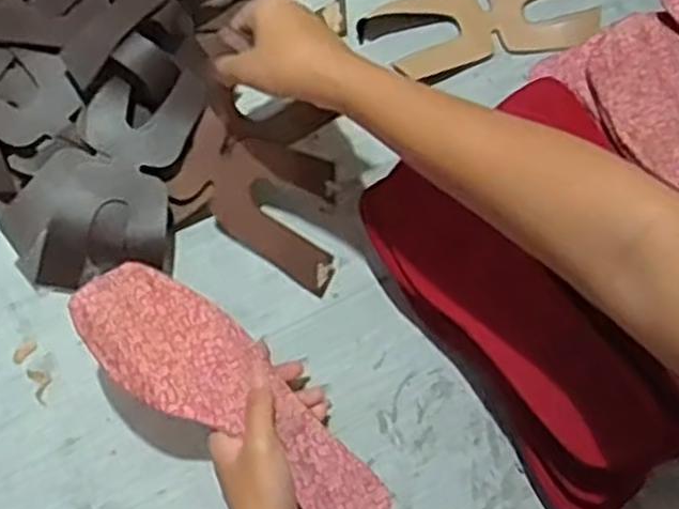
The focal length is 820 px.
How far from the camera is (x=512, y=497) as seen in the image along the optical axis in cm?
55.3

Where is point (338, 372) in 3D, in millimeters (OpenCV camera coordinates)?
(-1, 85, 588)

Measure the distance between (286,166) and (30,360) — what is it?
0.231 meters

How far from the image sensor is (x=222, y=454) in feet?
1.676

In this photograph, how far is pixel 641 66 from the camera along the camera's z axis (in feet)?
1.946

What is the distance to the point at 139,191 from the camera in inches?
22.88

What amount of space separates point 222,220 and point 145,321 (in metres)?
0.118

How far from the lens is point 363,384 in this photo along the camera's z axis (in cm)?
58.5

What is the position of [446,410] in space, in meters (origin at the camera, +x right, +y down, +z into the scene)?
(0.075, 0.110, 0.577)

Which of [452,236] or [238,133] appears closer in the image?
[452,236]

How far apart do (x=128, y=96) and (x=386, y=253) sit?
221mm

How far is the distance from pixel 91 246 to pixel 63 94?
0.115 metres

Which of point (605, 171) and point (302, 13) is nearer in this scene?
point (605, 171)

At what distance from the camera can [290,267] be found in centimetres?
60.6

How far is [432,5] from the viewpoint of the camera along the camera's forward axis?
0.674 meters

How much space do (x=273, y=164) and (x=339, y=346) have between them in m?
0.140

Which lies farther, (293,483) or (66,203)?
(66,203)

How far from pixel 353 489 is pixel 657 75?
0.362 meters

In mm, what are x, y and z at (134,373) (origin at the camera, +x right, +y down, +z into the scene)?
(-126, 73, 504)

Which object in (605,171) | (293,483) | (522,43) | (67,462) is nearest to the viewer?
(605,171)

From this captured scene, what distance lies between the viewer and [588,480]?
1.680 ft

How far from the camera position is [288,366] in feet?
1.816

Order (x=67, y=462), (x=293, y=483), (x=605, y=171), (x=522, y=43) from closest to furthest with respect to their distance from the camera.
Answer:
(x=605, y=171) → (x=293, y=483) → (x=67, y=462) → (x=522, y=43)
